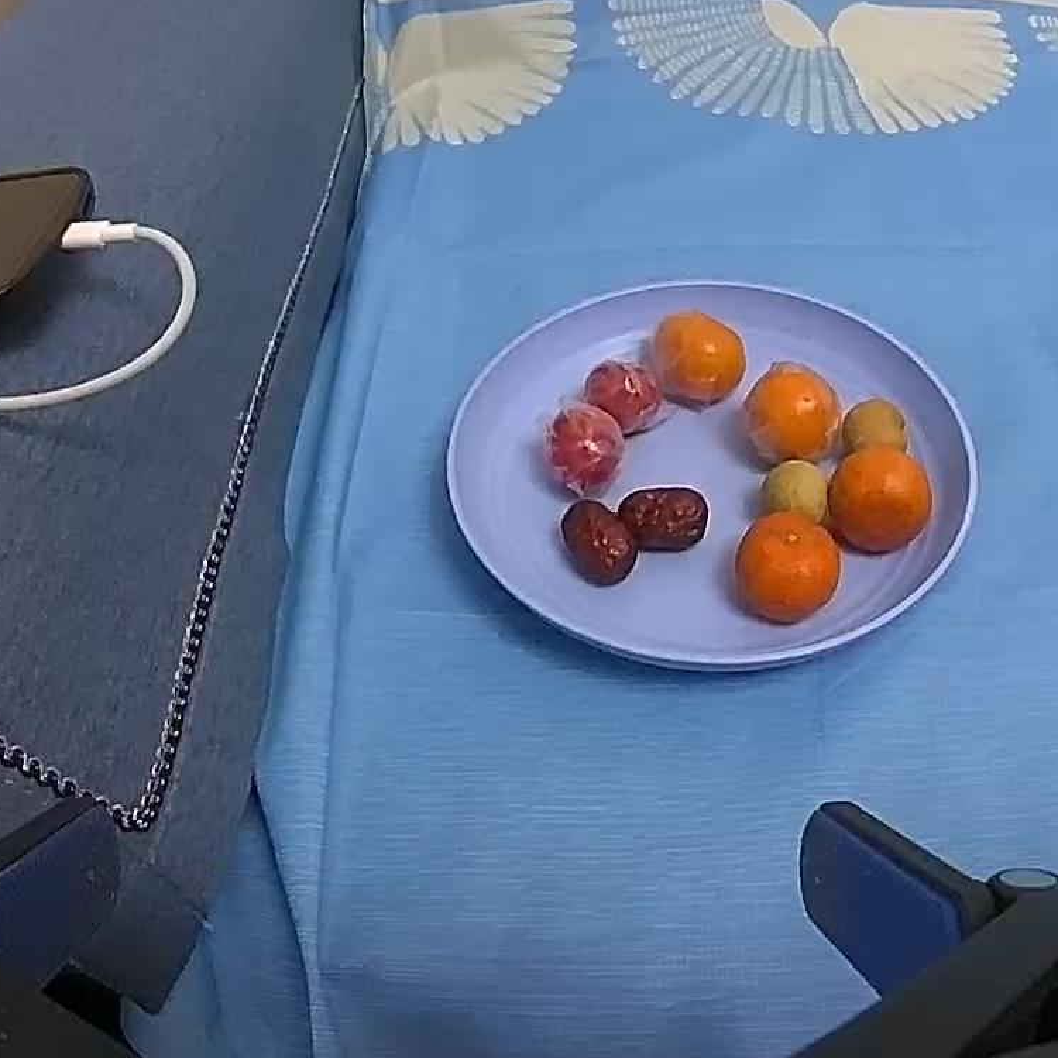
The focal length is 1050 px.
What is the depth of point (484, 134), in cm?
60.4
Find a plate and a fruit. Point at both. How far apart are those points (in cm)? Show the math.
Plate: pixel (639, 624), depth ~ 36.2 cm
Fruit: pixel (787, 566), depth ~ 34.0 cm
Difference across the image ~ 5.1 cm
Depth difference = 36.2 - 34.0 = 2.2 cm
Total distance = sqrt(difference across the image**2 + depth difference**2) = sqrt(5.1**2 + 2.2**2) = 5.6 cm
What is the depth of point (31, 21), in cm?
46.2
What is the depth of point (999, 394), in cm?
40.9
